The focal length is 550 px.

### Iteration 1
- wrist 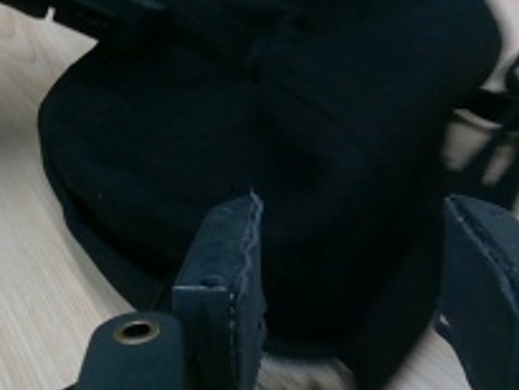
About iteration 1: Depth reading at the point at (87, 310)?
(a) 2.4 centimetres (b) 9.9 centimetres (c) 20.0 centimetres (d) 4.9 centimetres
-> c

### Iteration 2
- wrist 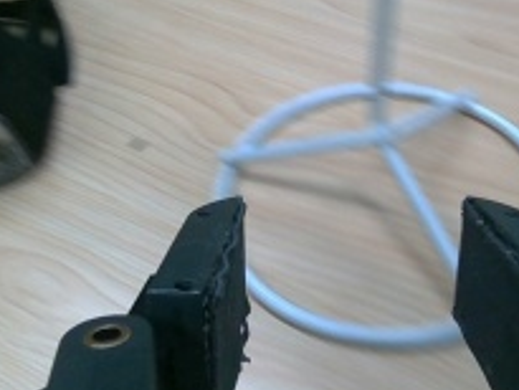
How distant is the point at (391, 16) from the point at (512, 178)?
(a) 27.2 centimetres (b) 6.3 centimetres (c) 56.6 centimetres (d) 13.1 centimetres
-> d
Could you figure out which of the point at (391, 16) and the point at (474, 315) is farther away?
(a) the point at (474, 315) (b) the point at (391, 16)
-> b
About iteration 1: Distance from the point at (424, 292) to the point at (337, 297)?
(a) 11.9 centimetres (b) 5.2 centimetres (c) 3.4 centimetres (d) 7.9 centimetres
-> c
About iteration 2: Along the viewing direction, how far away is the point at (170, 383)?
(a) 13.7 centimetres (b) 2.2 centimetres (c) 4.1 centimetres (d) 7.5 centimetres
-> d
